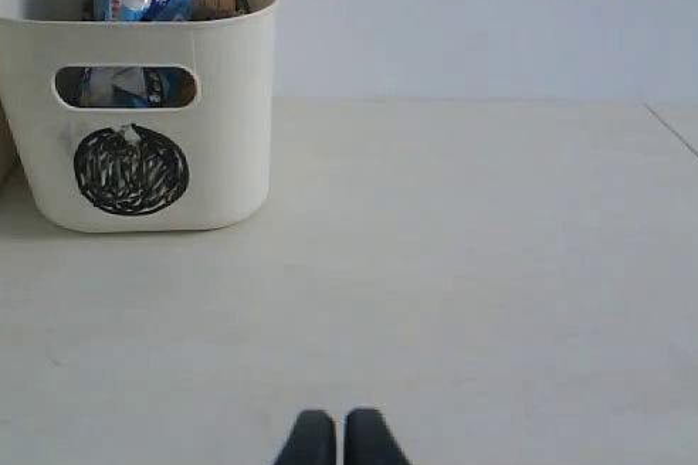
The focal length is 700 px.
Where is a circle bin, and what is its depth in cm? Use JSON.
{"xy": [186, 166], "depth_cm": 43.6}
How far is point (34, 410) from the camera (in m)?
0.340
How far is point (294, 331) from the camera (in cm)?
39.2
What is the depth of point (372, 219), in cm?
49.2
